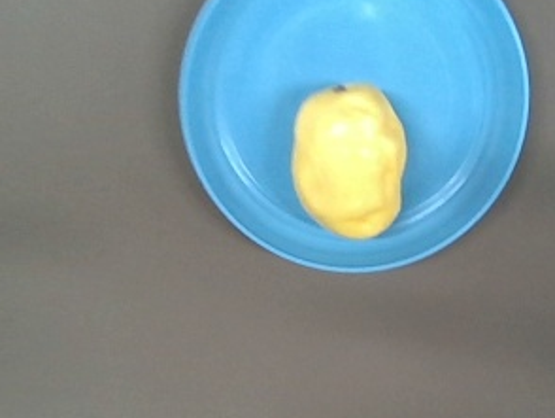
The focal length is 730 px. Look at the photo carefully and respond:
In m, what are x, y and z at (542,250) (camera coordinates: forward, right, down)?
(0.458, 0.171, 0.027)

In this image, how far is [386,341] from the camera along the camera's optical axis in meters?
0.48

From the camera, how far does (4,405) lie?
52.2cm

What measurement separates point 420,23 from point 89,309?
0.917 feet

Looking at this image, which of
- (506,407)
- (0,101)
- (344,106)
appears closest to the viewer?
(344,106)

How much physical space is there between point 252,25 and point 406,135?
11.0cm

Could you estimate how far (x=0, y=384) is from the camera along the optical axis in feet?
1.70

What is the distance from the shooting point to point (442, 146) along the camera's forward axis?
43.6 cm

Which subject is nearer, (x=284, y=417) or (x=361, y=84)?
(x=361, y=84)

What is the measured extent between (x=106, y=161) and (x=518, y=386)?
31.1cm

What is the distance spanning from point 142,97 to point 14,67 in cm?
7.8

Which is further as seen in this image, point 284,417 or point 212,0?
point 284,417

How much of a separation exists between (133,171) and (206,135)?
0.193 feet

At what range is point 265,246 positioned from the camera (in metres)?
0.45

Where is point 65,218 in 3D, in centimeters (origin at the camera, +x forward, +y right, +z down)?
(47.8, -13.4, 0.7)

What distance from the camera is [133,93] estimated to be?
0.45 metres

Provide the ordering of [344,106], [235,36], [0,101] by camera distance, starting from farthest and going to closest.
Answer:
[0,101]
[235,36]
[344,106]

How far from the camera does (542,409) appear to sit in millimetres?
490

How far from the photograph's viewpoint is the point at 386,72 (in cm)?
43.0

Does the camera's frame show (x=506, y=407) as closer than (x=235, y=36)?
No

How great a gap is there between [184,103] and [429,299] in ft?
0.66

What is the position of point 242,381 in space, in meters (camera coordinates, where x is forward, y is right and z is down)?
(0.502, -0.024, 0.119)

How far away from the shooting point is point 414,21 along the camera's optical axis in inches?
16.52
